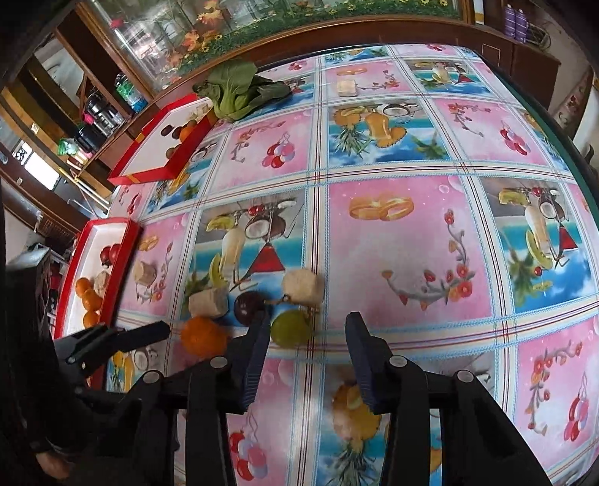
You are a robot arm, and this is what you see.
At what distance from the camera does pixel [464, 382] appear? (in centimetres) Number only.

6

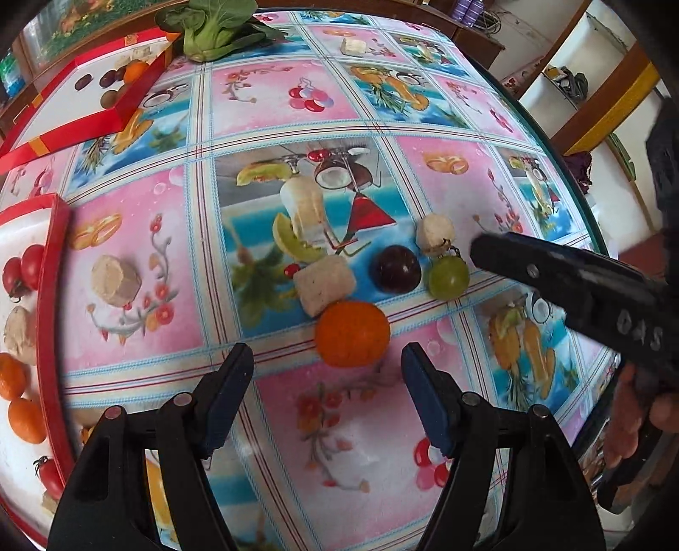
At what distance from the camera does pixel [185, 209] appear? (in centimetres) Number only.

15

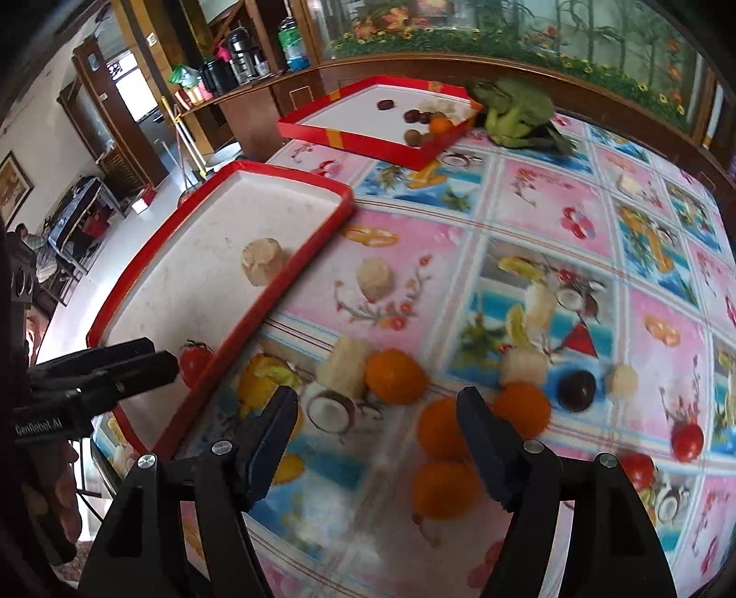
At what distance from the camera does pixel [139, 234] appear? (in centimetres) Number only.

189

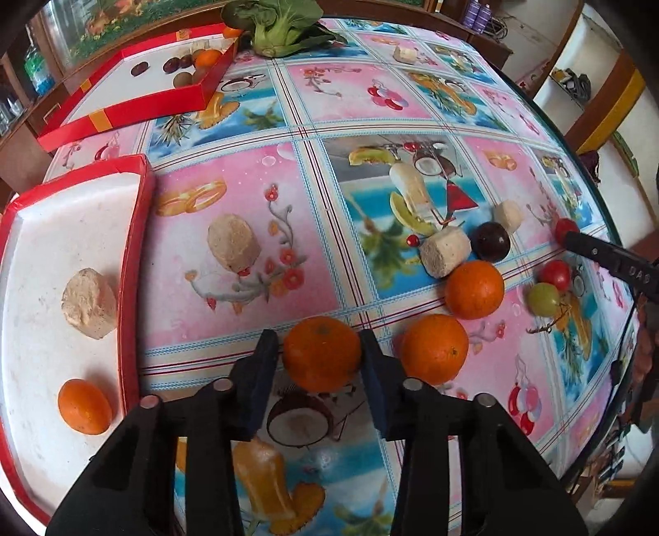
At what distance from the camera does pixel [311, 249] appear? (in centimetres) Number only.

15

